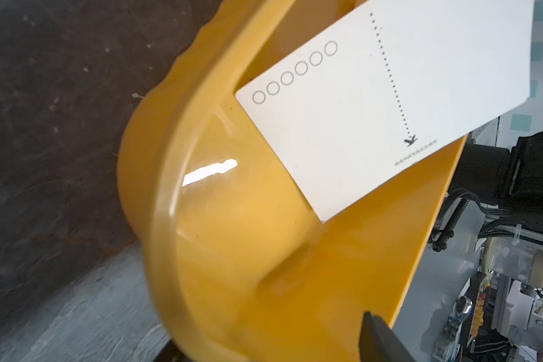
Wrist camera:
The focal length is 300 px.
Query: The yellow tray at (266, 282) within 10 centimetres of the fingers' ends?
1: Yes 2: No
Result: 1: Yes
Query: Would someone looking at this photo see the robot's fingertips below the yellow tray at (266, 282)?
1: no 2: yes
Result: 2: yes
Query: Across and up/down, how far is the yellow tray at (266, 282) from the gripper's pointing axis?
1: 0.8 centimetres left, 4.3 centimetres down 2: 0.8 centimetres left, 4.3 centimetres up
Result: 1: 0.8 centimetres left, 4.3 centimetres down
